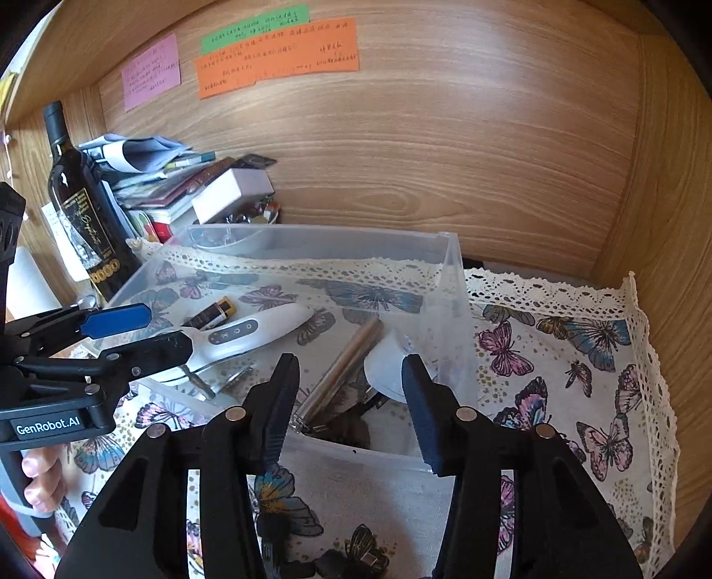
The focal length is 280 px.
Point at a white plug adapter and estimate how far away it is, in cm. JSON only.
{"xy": [387, 370], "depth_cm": 15.0}
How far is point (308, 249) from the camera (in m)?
0.245
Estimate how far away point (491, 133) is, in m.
0.211
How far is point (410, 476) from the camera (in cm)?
13.7
